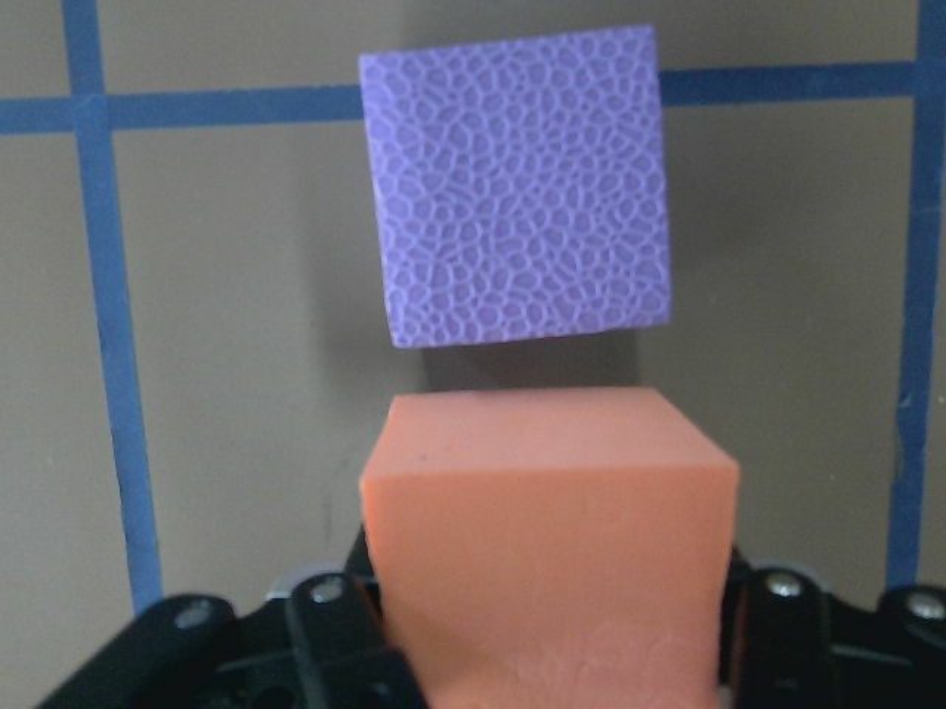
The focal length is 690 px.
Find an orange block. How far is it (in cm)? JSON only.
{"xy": [550, 525], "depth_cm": 11.9}
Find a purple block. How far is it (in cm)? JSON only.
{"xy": [518, 151], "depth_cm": 13.6}
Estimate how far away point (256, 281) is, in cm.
20.3
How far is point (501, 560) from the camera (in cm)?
12.0
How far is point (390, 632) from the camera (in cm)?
9.8
